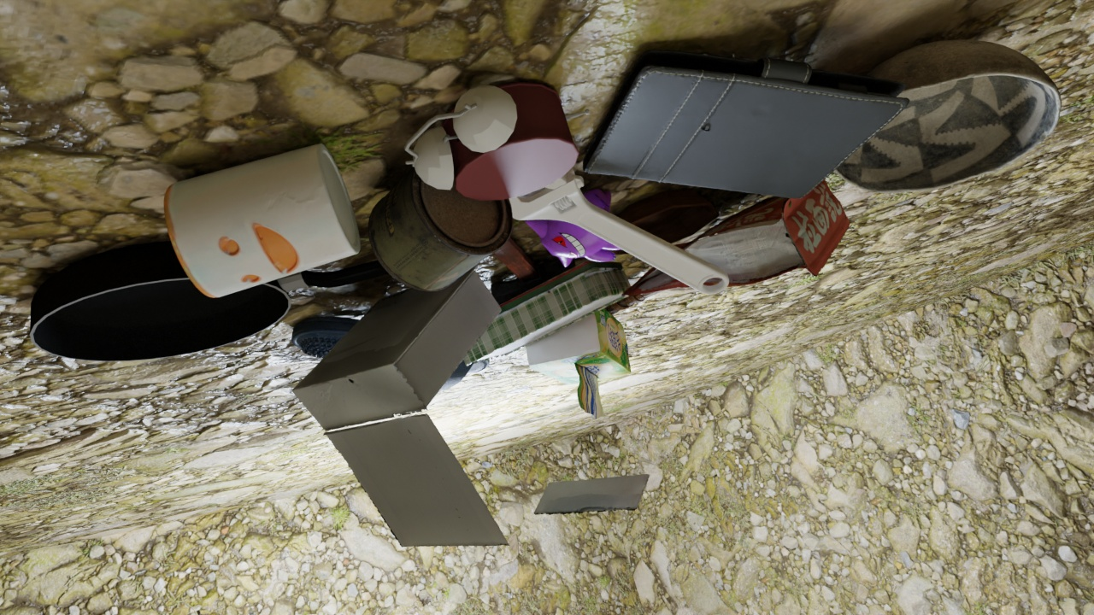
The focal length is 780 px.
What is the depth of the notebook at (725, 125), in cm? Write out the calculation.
Edges: (616, 97), (882, 127)
Real size ≈ 21.3 cm
Apparent size = sqrt((882 - 616)^2 + (127 - 97)^2) = 268 px
Distance from the camera = focal length * real size / apparent size = 780 * 21.3 / 268 = 62.0 cm
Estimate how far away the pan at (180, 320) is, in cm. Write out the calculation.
Edges: (31, 317), (385, 272)
Real size ≈ 31.5 cm
Apparent size = sqrt((385 - 31)^2 + (317 - 272)^2) = 357 px
Distance from the camera = focal length * real size / apparent size = 780 * 31.5 / 357 = 68.8 cm
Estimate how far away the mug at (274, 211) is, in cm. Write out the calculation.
Edges: (172, 247), (348, 193)
Real size ≈ 12.7 cm
Apparent size = sqrt((348 - 172)^2 + (247 - 193)^2) = 184 px
Distance from the camera = focal length * real size / apparent size = 780 * 12.7 / 184 = 53.8 cm
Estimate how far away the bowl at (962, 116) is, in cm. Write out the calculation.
Edges: (836, 170), (1061, 100)
Real size ≈ 20.2 cm
Apparent size = sqrt((1061 - 836)^2 + (170 - 100)^2) = 236 px
Distance from the camera = focal length * real size / apparent size = 780 * 20.2 / 236 = 66.8 cm
